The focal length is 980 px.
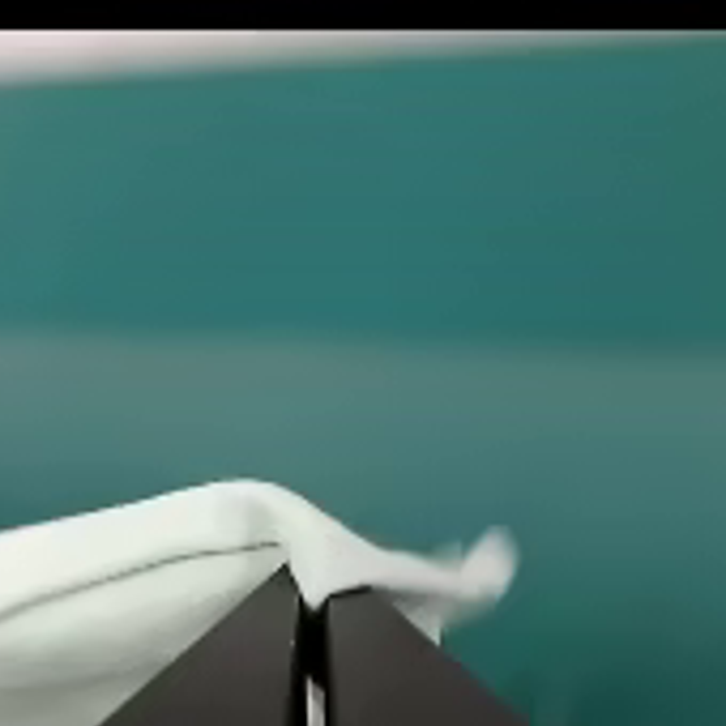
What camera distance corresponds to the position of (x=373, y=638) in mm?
133

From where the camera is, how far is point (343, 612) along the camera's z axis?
0.145 meters

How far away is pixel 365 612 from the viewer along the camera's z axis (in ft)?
0.471

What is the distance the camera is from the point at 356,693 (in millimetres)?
117

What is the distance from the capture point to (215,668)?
0.120 m

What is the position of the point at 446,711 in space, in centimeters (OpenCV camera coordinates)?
(1.0, 4.0, 11.1)

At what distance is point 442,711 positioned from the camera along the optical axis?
11.0 centimetres

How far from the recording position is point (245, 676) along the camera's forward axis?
117 mm

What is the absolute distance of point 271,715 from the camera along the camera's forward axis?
0.109m

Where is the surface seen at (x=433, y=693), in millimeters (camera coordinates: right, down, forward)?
(8, 39, 115)

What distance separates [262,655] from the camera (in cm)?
12.4

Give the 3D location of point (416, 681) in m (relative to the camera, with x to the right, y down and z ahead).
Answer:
(0.007, 0.039, 0.118)
